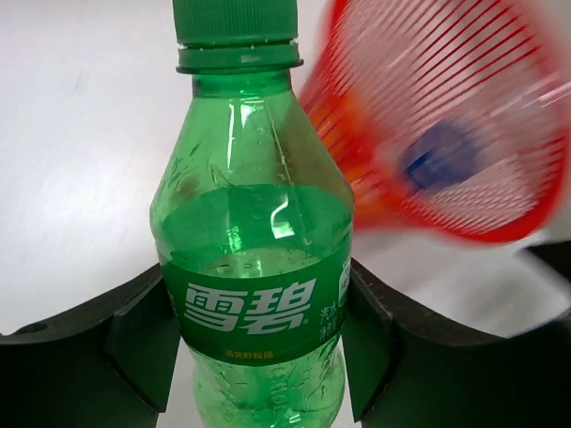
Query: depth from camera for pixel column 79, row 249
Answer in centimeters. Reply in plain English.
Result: From where the picture was taken, pixel column 79, row 249 is about 37.2 cm away.
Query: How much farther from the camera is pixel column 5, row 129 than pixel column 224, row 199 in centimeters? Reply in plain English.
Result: In this image, pixel column 5, row 129 is behind pixel column 224, row 199 by roughly 28.8 cm.
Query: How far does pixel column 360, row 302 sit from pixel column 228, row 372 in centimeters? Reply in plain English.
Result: A straight line from pixel column 228, row 372 to pixel column 360, row 302 would be 4.1 cm long.
